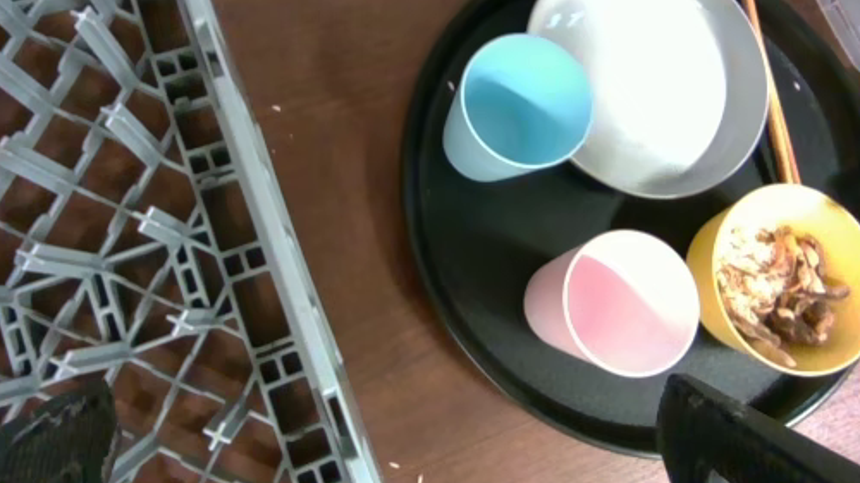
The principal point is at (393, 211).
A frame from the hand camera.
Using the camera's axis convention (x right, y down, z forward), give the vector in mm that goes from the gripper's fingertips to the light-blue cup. (83, -100, 257)
